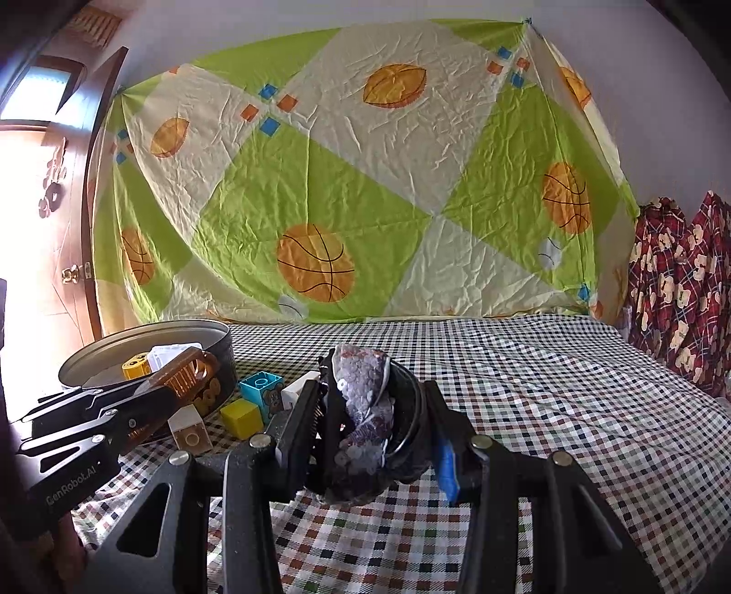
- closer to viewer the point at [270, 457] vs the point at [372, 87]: The point at [270, 457]
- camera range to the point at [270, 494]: 6 centimeters
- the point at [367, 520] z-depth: 14 centimeters
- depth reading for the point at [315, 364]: 39 centimeters
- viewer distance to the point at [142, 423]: 11 centimeters
